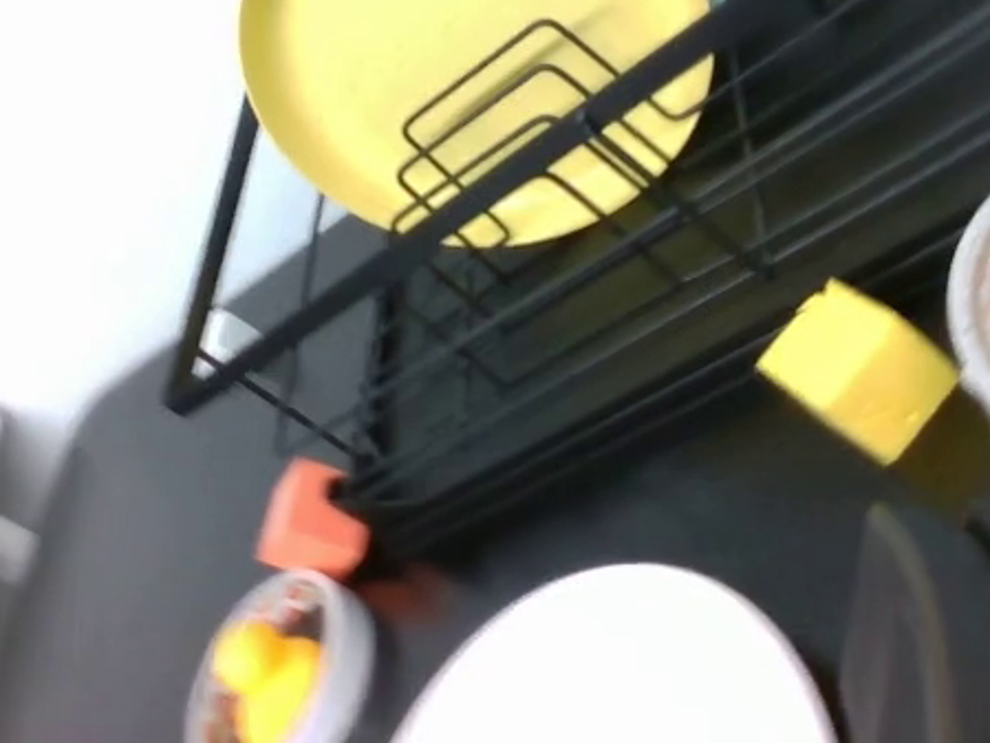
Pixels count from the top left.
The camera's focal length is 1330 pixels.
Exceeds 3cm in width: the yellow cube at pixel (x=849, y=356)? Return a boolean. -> true
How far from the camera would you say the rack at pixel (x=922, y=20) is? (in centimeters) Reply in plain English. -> Looks like 51.8cm.
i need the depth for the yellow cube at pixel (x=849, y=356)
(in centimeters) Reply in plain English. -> Maybe 42.1cm.
